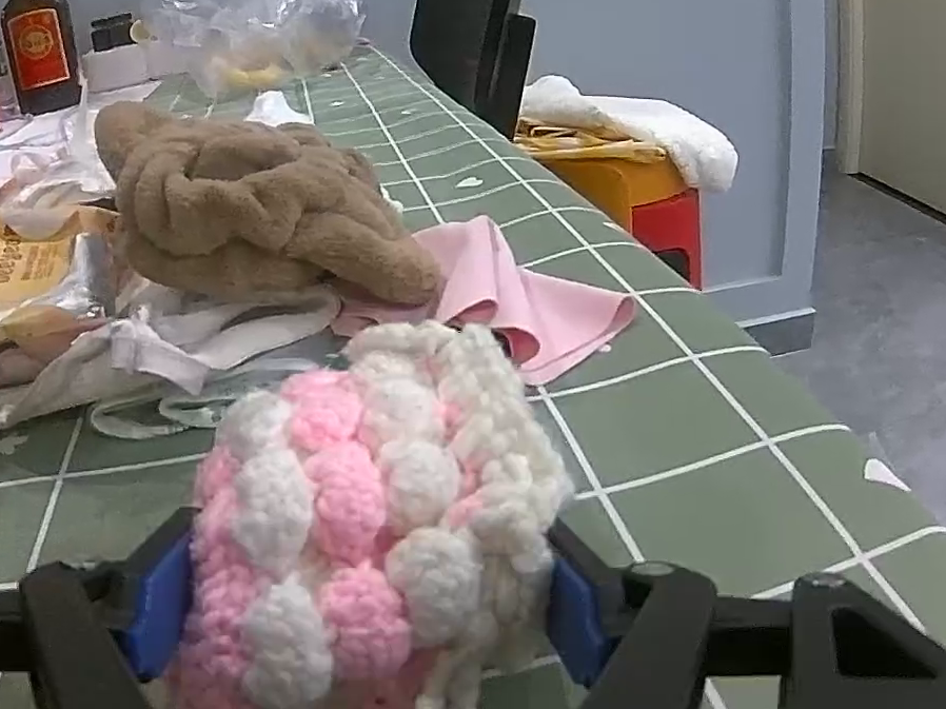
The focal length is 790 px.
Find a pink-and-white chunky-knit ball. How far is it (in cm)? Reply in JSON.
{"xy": [378, 505], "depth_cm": 11.4}
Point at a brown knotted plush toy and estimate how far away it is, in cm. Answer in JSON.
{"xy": [225, 210], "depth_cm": 22.6}
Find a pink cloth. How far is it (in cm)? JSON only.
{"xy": [553, 323], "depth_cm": 24.4}
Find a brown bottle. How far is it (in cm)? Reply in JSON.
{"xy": [39, 34], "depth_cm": 92.0}
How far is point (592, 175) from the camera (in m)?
0.97
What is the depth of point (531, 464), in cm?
12.2
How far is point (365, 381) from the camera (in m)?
0.14
